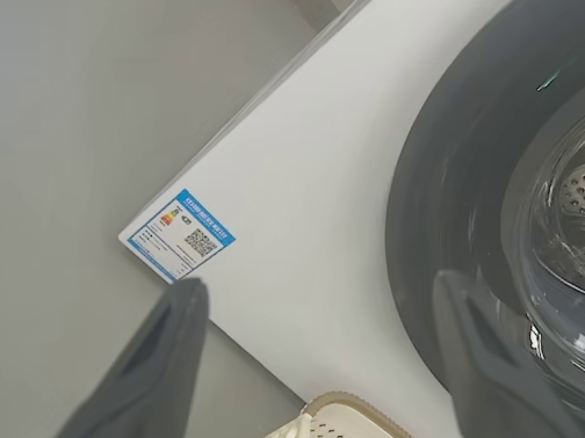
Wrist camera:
(1) Is the blue label sticker at 180,239's width under 14 centimeters?
Solution: yes
